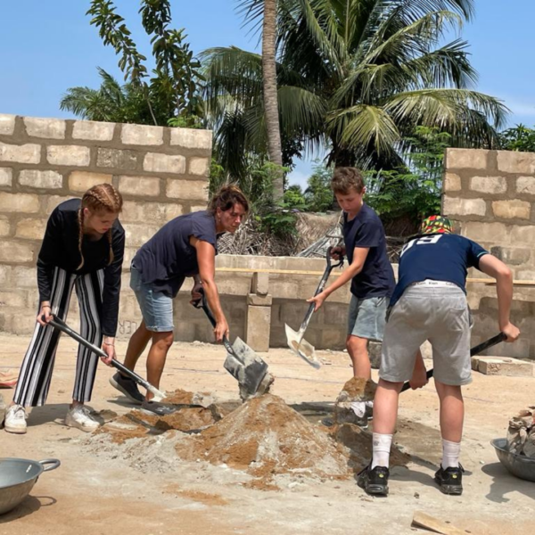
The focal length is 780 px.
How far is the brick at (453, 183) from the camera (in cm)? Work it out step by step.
Endpoints: (452, 172), (452, 191)
Actual size ≈ 20.4 cm
Size in the image = 191 − 172 = 19 px
Distance = focal length × actual size ÷ size in the image = 780 × 20.4 ÷ 19 = 837.5 cm
